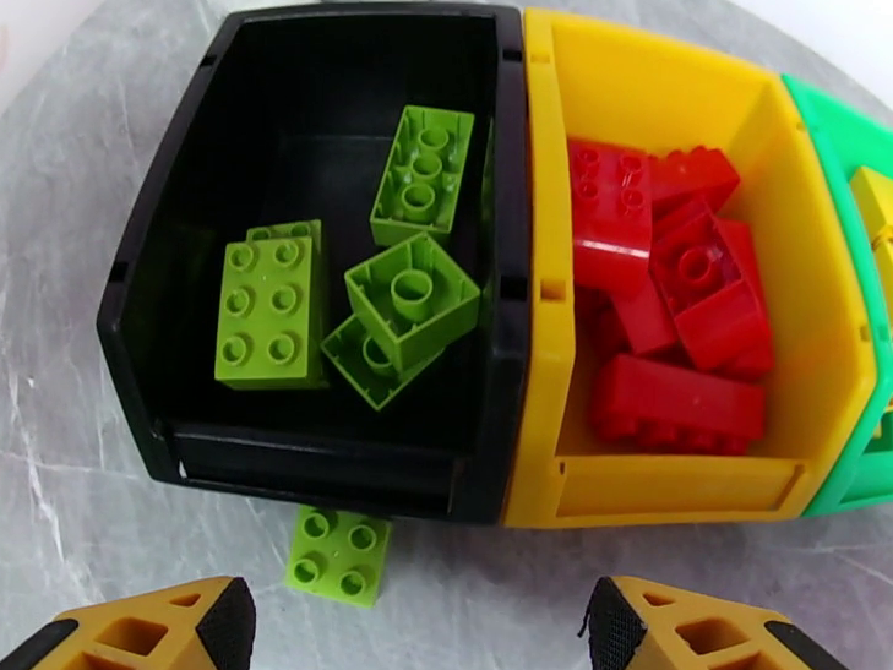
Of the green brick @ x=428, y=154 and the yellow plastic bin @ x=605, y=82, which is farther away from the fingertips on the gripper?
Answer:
the yellow plastic bin
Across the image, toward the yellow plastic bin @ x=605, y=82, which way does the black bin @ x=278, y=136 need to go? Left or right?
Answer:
right
